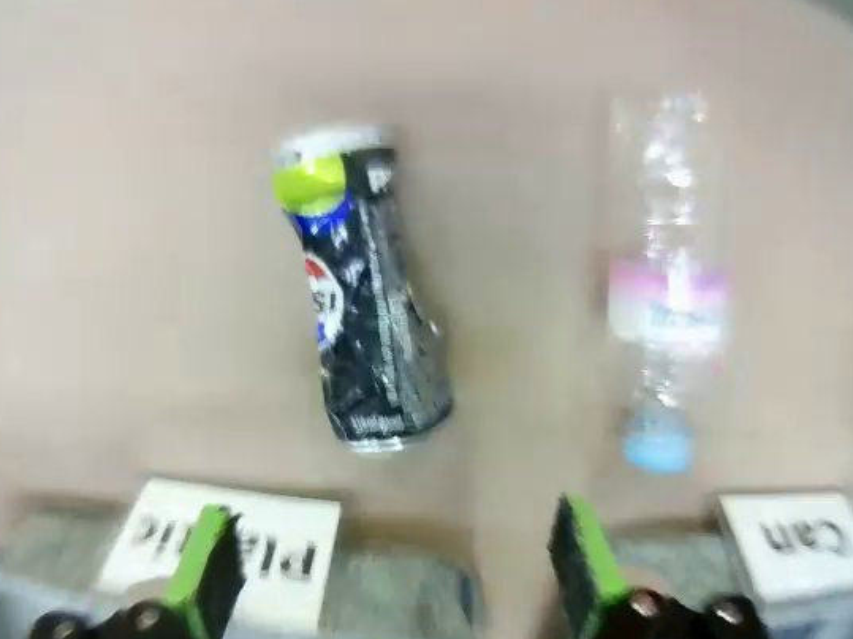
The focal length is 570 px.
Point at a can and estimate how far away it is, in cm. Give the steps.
Position in the image: (363, 306)
Opposite edges: (326, 127), (402, 448)
Span in the image = √((402 - 326)² + (448 - 127)²) = 330 px
Physical span ≈ 13.3 cm
Distance from the camera = focal length × physical span / span in the image = 570 × 13.3 / 330 = 23.0 cm
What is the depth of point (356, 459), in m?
0.296
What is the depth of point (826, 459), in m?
0.285
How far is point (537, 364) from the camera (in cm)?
27.8
